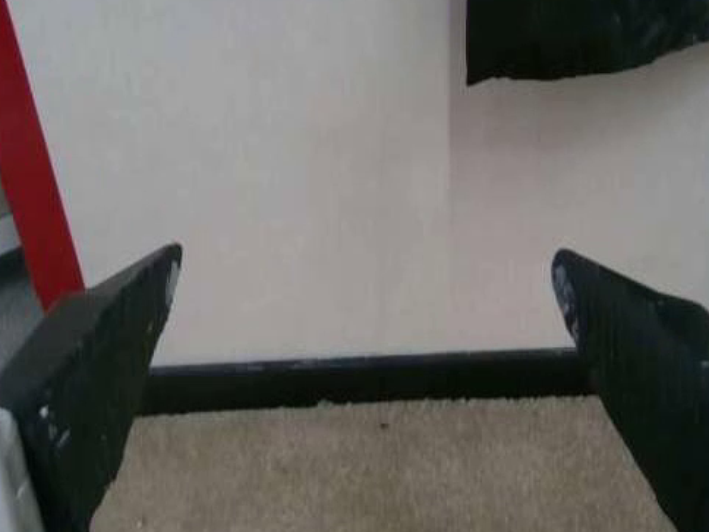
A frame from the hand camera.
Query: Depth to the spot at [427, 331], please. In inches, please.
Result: Around 22.0 inches.
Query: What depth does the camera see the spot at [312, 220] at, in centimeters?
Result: Around 50.2 centimeters.
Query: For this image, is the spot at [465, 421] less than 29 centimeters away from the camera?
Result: No.
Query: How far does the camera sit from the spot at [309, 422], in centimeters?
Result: Around 57.2 centimeters.
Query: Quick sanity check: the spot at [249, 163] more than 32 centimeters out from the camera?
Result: Yes.
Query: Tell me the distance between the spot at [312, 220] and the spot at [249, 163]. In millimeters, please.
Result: Around 79 millimeters.
